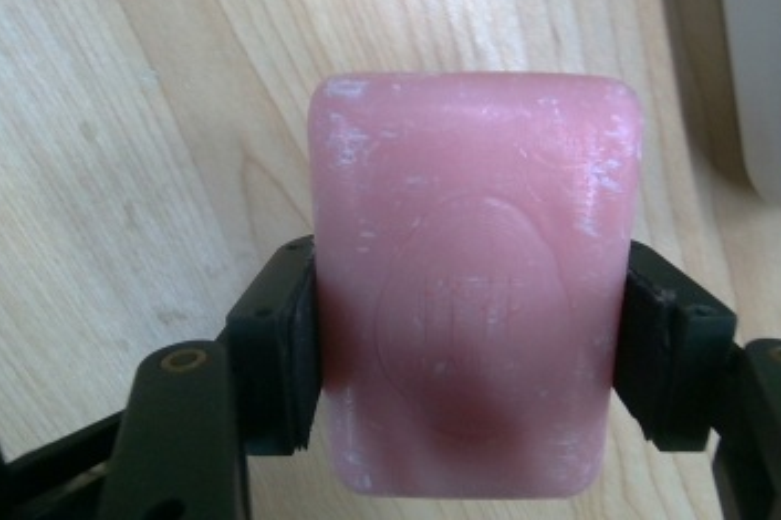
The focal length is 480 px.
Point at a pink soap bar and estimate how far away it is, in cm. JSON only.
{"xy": [474, 164], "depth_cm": 6.0}
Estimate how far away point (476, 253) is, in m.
0.063
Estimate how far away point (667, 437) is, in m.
0.071
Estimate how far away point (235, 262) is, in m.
0.120
